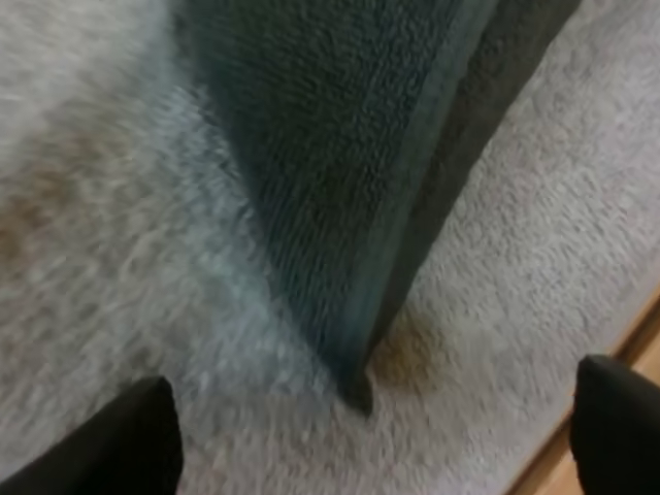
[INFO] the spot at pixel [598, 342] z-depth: 0.196 meters
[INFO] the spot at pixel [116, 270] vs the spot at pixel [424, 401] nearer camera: the spot at pixel [116, 270]
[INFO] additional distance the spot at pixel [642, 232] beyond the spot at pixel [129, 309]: 0.035 meters
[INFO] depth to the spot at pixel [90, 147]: 0.152 meters
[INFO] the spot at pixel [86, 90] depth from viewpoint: 0.150 meters
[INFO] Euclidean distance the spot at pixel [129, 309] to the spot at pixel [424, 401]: 0.087 meters
